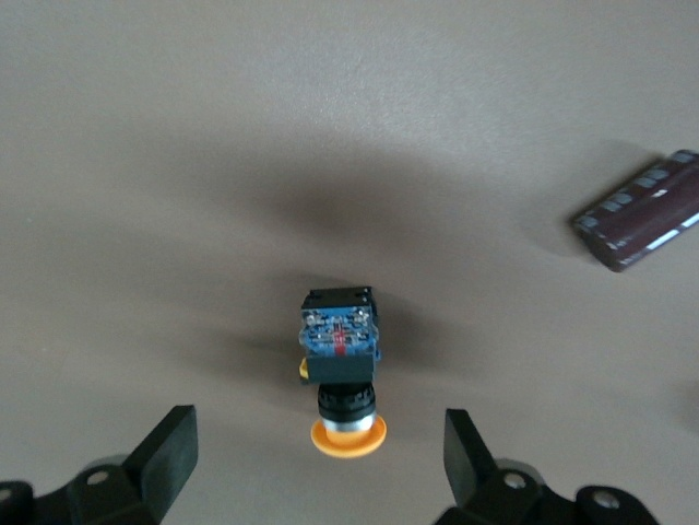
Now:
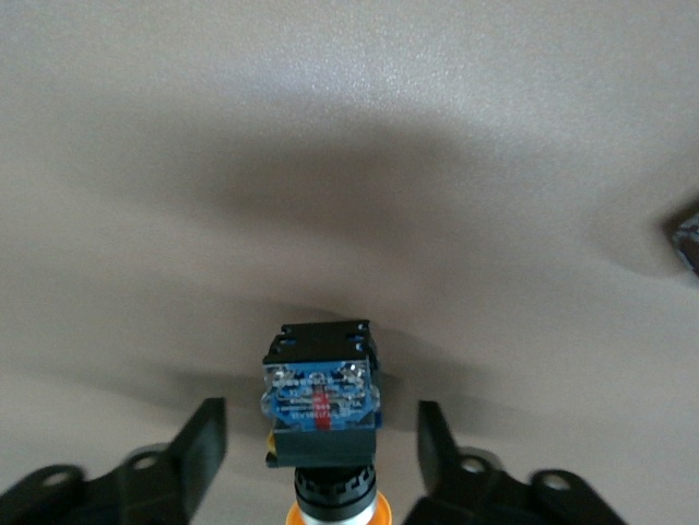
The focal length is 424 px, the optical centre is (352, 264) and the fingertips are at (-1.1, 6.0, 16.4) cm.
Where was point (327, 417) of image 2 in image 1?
[343, 347]
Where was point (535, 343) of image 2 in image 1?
[488, 303]
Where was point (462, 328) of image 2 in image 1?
[436, 292]
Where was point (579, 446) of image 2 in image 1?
[522, 382]
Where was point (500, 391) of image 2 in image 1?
[464, 338]
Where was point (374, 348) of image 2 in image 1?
[374, 303]
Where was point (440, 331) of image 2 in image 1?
[420, 295]
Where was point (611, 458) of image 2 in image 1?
[546, 392]
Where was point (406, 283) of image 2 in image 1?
[396, 260]
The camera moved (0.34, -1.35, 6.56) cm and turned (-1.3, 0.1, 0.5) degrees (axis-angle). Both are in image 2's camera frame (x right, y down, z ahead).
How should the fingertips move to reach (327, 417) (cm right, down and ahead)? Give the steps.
Same point in image 1: (343, 347)
Lens distortion: small
With the camera's turn undone = (343, 347) rotated by (1.3, -0.1, -0.5) degrees = (343, 337)
Disparity in y = 337 - 417 = -80 px
Pixels from centre = 337 - 264 = 73 px
Depth = (focal length * move down - pixels from centre * move ahead) / disparity = (424 * (-1.35) - 73 * 6.56) / (-80) = (-572.4 - 478.88) / (-80) = -1051.28 / (-80) = 13.1 cm
Right of the camera = (x - centre x) * depth / focal length = (327 - 352) * 13.1 / 424 = -0.8 cm
Down from the camera = (y - centre y) * depth / focal length = (417 - 264) * 13.1 / 424 = 4.7 cm
From the fingertips = (right, down, depth) - fingertips = (-0.8, 4.7, 13.1) - (-1.1, 6.0, 16.4) = (0.3, -1.3, -3.3) cm
Between the fingers? maybe
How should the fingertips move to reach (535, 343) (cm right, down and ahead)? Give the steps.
Same point in image 1: (488, 303)
Lens distortion: small
With the camera's turn undone = (488, 303) rotated by (1.3, -0.1, -0.5) degrees = (487, 292)
Disparity in y = 292 - 343 = -51 px
Pixels from centre = 292 - 264 = 28 px
Depth = (focal length * move down - pixels from centre * move ahead) / disparity = (424 * (-1.35) - 28 * 6.56) / (-51) = (-572.4 - 183.68) / (-51) = -756.08 / (-51) = 14.8 cm
Right of the camera = (x - centre x) * depth / focal length = (535 - 352) * 14.8 / 424 = 6.4 cm
Down from the camera = (y - centre y) * depth / focal length = (343 - 264) * 14.8 / 424 = 2.8 cm
From the fingertips = (right, down, depth) - fingertips = (6.4, 2.8, 14.8) - (-1.1, 6.0, 16.4) = (7.5, -3.2, -1.6) cm
Between the fingers? no
